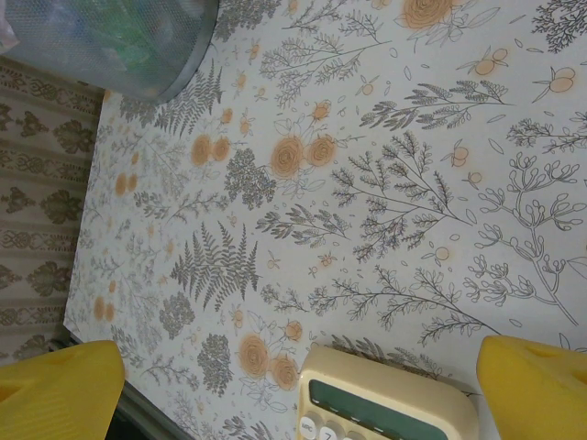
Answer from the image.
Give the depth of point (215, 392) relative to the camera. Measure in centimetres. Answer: 37.0 cm
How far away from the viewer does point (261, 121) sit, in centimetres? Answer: 37.8 cm
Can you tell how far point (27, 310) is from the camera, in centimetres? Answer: 66.3 cm
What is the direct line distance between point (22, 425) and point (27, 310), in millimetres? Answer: 768 mm
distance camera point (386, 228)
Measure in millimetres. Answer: 271 mm
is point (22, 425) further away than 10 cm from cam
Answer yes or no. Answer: No
